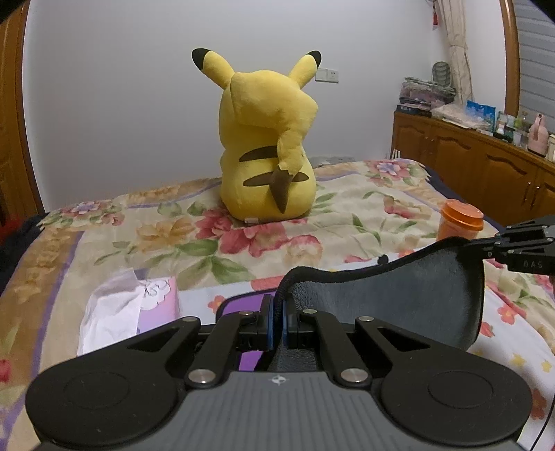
lens-to-point (97, 323) distance ... 8.3 inches.
lens-to-point (360, 435) distance ... 1.5 inches.
lens-to-point (138, 95) distance ... 44.0 inches.
lens-to-point (249, 441) distance ... 1.5 inches.
lens-to-point (499, 267) distance ... 17.5 inches.
lens-to-point (69, 251) distance ... 17.3 inches.
depth at point (374, 117) ... 64.3 inches.
